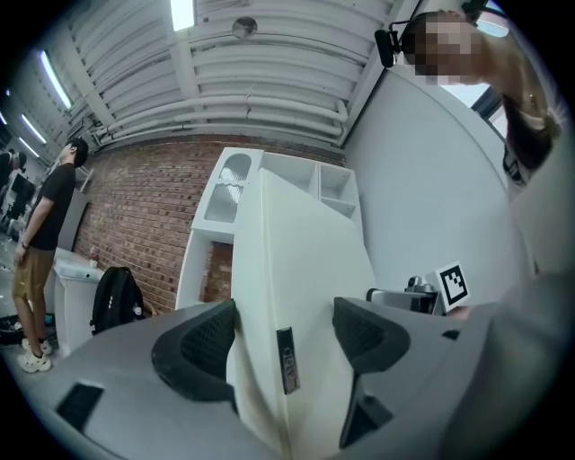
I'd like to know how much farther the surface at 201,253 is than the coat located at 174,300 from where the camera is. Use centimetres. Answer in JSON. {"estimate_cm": null}
Checking: how far is the surface at 227,339 from my camera right now (centimetres)? Answer in JSON. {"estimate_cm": 7.1}
At which pixel can you see any board, and how far away, in centimetres? Answer in JSON. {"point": [296, 296], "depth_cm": 8.0}
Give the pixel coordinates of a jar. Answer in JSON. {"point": null}
